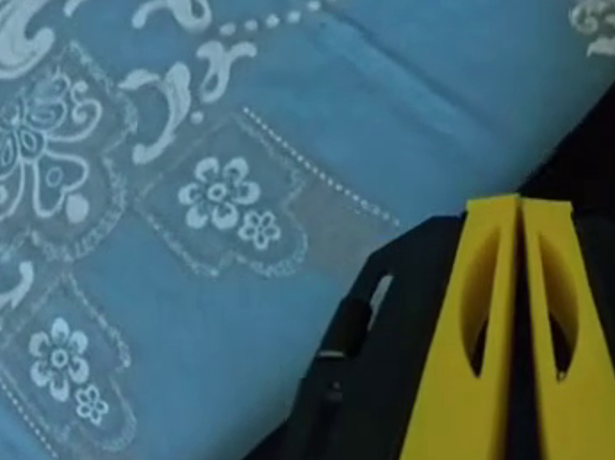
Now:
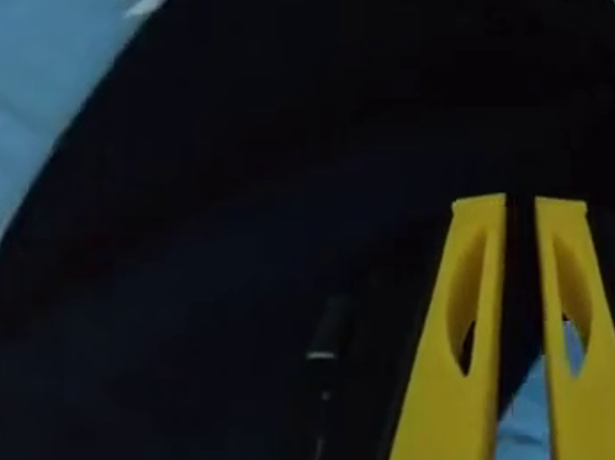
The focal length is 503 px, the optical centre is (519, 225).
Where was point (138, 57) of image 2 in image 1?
[604, 95]
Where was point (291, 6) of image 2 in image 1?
out of view
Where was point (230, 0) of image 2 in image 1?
out of view
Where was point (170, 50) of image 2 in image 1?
out of view
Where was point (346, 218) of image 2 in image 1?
out of view
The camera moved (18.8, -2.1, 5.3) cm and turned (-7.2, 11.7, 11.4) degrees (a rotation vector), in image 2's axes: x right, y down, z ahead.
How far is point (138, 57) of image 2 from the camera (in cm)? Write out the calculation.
Match in image 1: (604, 95)
Lens distortion: too large to triangulate
Depth by eye ≈ 22.6 cm
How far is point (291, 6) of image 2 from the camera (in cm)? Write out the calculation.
Match in image 1: out of view, so can't triangulate
Depth by eye ≈ 26.4 cm
